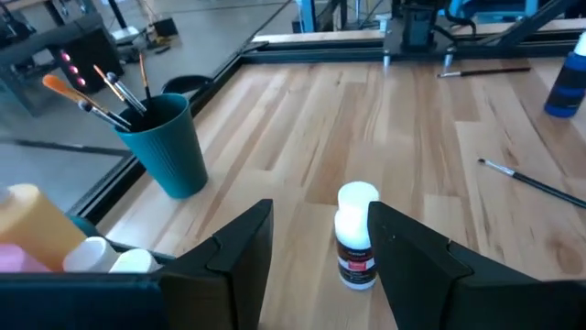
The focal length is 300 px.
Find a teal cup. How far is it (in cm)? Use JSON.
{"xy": [161, 142], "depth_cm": 30.0}
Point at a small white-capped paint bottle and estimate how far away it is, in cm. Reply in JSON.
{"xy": [359, 192], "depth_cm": 19.8}
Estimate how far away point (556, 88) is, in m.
0.37
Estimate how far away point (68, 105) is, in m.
2.77
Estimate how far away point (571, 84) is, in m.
0.35
